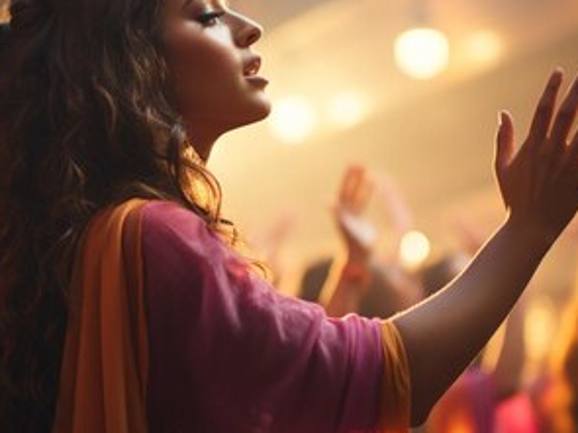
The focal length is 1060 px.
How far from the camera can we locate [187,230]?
1.33 meters

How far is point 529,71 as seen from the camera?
24.1 feet

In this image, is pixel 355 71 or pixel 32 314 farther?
pixel 355 71

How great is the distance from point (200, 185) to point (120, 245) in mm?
232

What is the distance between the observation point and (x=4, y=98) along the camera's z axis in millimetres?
1514

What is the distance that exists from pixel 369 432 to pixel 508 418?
3.15 meters

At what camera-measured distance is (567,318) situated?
3.80 metres

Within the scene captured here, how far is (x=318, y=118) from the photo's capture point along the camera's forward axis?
8667 millimetres

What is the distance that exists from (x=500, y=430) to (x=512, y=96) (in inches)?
173

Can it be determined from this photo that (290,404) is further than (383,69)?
No

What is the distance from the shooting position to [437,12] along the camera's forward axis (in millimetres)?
6976

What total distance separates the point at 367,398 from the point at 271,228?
2.42 meters

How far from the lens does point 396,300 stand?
129 inches

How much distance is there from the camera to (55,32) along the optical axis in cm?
155

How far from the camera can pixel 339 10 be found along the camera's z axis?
7.32 m

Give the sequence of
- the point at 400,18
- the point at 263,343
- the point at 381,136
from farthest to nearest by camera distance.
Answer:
the point at 381,136 > the point at 400,18 > the point at 263,343

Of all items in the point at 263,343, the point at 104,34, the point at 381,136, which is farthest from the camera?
the point at 381,136

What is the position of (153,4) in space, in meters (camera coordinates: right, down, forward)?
(-0.20, -0.31, 1.54)

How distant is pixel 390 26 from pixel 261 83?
6.02m

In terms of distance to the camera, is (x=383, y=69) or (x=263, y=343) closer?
(x=263, y=343)

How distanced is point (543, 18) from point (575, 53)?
0.42 meters

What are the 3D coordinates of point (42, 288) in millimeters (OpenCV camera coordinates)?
(-329, 97, 1391)

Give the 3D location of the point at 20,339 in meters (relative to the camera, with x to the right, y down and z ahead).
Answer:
(-0.37, 0.17, 1.42)
